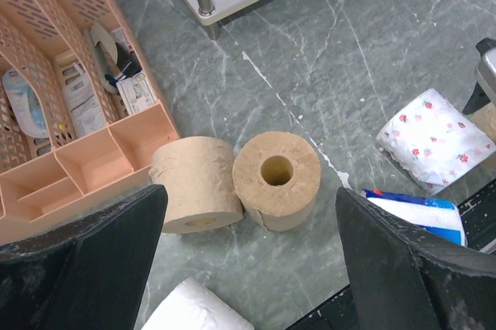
**Would a coin placed midway between the tan roll @ <277, 166> and the white roll @ <193, 318> be on the left of the white roll @ <193, 318> in the photo?**
no

**A curtain is lowered over the photo from its top edge. Which of the white roll @ <193, 318> or the tan roll @ <277, 166> gets covered first?**
the tan roll

**Suppose someone rolled the white roll @ <193, 318> directly at the tan roll @ <277, 166>. Would it head toward the left or right of the photo?**
right

**With y pointing up, when moving the mouse from the white roll @ <193, 318> to the tan roll @ <277, 166>, is the vertical offset positive or negative?**
positive

